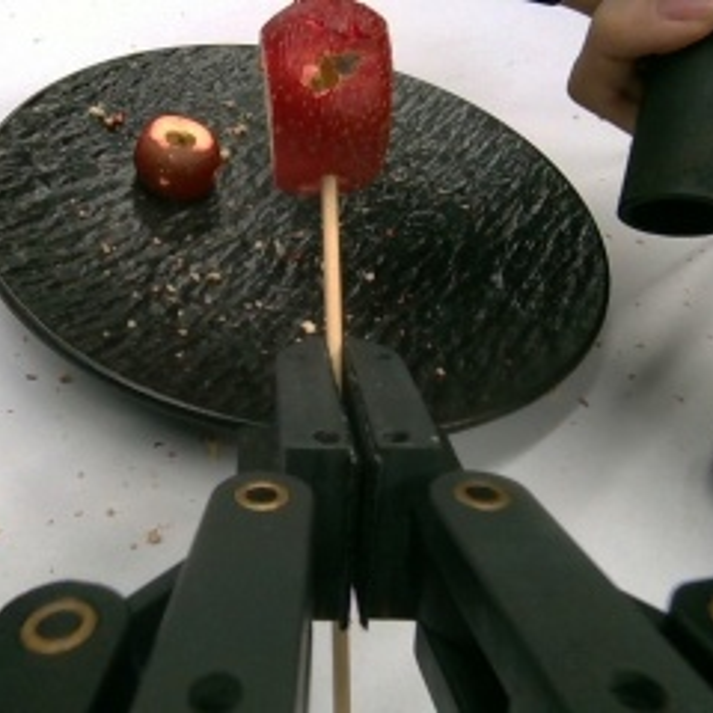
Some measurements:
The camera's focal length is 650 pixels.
farthest of the small round red fruit and the black plate: The small round red fruit.
distance from the small round red fruit located at (176,144) to the black plate located at (164,289): 64 millimeters.
width of the small round red fruit in scene: 29 millimeters.
